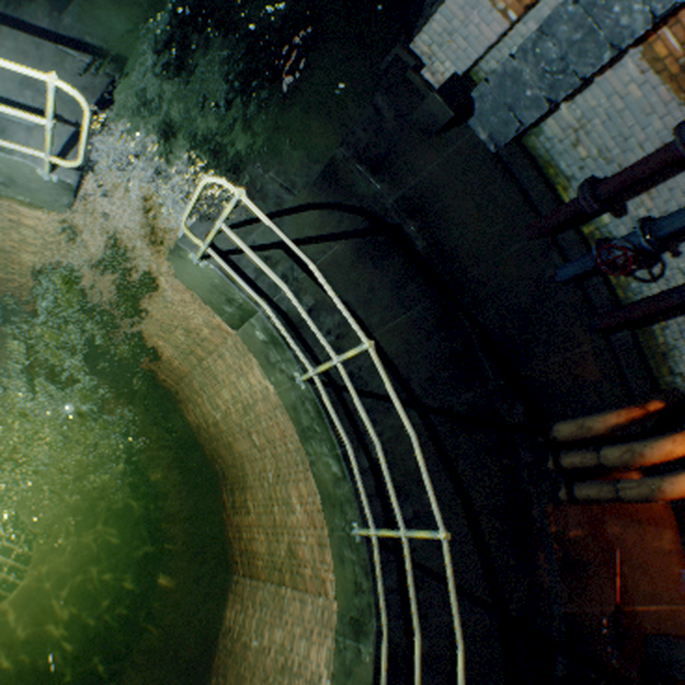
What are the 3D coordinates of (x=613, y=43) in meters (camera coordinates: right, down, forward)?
(2.34, -2.61, 5.24)

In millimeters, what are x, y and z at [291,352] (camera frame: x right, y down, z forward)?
(-485, 81, 5391)

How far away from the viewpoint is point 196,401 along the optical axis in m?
8.98

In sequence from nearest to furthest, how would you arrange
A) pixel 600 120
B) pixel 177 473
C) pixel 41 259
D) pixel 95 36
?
pixel 95 36
pixel 600 120
pixel 41 259
pixel 177 473

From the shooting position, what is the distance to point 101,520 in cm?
1416

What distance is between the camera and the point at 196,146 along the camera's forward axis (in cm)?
578

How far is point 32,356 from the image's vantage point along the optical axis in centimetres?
1147

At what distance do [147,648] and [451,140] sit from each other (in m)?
11.7

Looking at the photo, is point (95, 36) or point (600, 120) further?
point (600, 120)

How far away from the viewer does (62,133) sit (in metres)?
4.96

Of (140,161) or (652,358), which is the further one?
(652,358)

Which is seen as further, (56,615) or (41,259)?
(56,615)

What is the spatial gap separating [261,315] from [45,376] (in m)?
9.65

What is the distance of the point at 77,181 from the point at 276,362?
2.39m

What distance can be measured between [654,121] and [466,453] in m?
3.54

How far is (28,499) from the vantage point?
1379 centimetres

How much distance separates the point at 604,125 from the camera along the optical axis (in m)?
5.89

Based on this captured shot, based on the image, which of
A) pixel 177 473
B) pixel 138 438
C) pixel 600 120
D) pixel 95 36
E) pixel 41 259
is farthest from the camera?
pixel 138 438

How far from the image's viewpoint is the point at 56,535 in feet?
45.5

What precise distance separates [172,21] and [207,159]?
156 centimetres

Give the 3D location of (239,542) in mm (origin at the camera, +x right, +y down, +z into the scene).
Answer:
(-1610, 3025, 9125)

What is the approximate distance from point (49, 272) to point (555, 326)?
621 cm

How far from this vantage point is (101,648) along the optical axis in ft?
43.6
